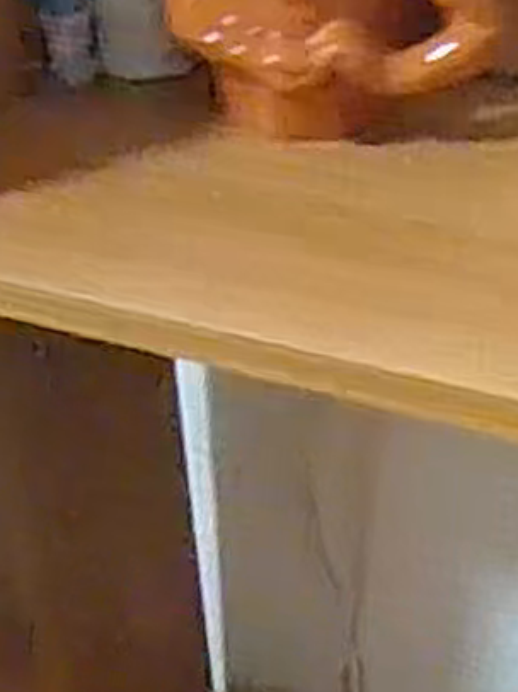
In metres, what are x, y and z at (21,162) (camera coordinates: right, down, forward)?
(-0.092, -0.071, 0.496)

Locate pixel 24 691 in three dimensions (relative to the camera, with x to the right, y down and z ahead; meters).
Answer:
(-0.122, 0.180, 0.666)

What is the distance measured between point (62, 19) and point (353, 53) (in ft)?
0.420

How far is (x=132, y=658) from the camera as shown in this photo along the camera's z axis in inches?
29.27

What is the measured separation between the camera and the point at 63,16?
19.37 inches

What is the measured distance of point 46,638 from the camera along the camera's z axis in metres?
0.670

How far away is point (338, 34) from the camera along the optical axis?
425 millimetres

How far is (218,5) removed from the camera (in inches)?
17.76

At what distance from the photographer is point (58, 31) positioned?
0.492m

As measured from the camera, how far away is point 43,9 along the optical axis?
484mm

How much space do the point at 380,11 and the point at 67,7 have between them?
0.135m

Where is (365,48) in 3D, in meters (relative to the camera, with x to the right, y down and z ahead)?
(0.035, -0.099, 0.427)

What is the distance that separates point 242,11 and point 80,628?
380mm

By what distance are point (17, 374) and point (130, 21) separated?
0.609 ft

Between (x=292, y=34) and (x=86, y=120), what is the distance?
0.112m

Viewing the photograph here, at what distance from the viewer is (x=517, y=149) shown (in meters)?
0.454

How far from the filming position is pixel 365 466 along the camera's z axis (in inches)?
28.85
